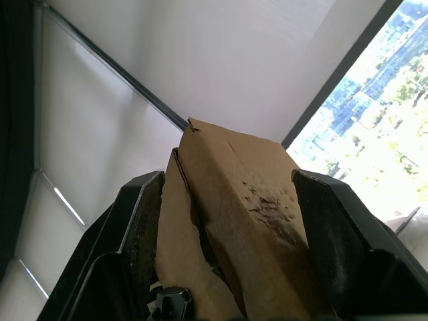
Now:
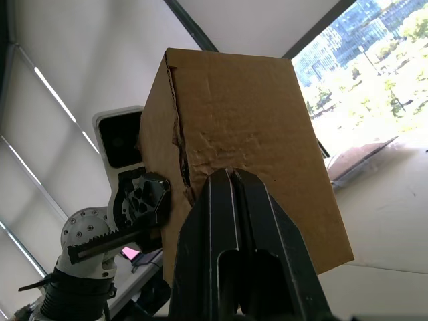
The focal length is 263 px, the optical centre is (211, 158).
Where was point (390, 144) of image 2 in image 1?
[415, 216]
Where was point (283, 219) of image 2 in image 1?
on the gripper
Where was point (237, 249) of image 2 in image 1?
on the gripper
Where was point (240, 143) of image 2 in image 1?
moved
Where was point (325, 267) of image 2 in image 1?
on the gripper
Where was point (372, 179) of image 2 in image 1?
hidden
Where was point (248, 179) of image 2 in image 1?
on the gripper
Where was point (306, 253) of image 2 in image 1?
on the gripper
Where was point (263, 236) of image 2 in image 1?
on the gripper
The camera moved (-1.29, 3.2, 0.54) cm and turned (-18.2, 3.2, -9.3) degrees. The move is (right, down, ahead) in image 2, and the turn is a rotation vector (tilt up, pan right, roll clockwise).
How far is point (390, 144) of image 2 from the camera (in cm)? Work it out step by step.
Match in image 1: (415, 216)
Lens distortion: too large to triangulate
Estimated depth ≈ 47.0 cm
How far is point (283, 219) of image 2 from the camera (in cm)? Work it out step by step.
Match in image 1: it moves with the camera, so can't triangulate
Estimated depth ≈ 6.8 cm
